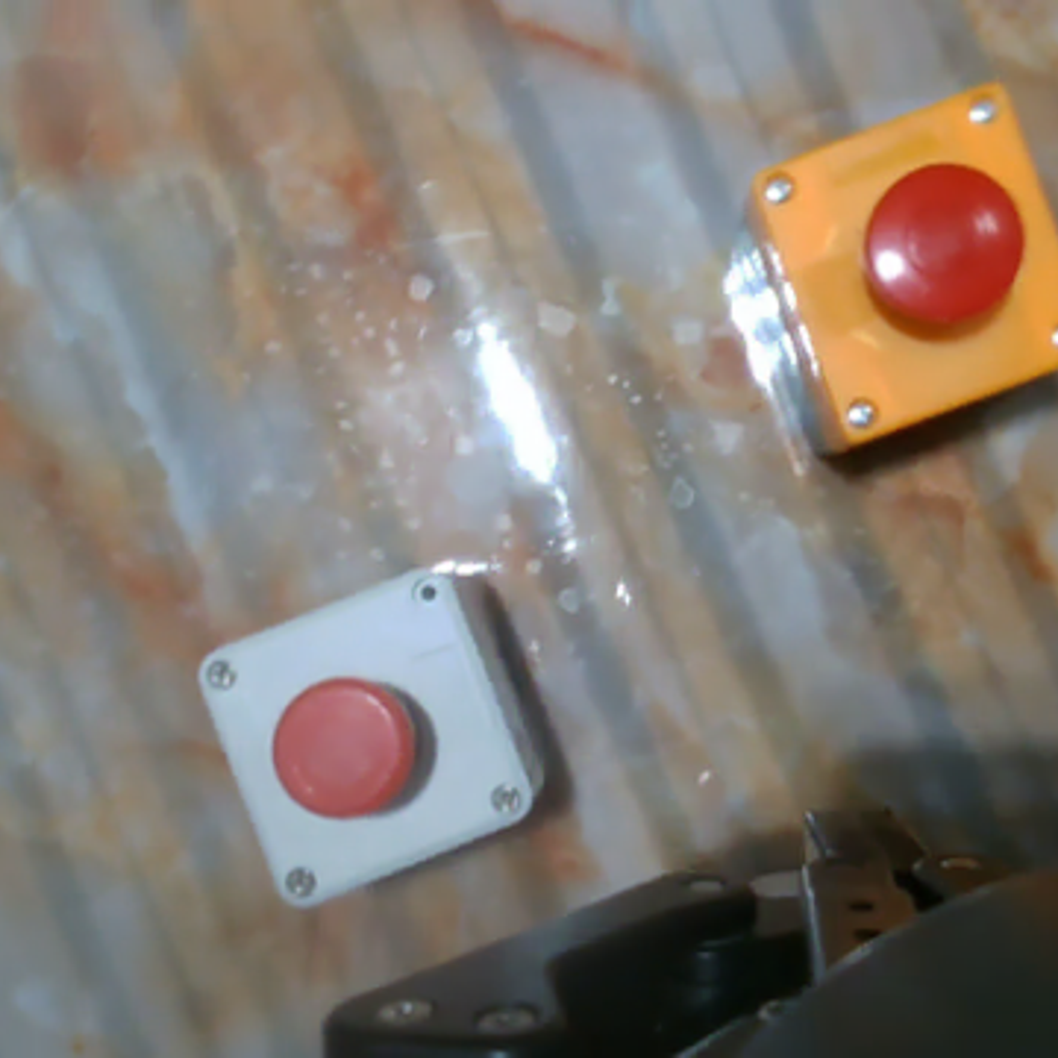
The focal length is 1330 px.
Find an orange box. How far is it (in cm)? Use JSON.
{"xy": [891, 368], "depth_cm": 35.6}
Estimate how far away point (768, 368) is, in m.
0.421
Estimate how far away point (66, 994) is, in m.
0.418
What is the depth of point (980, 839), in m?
0.418
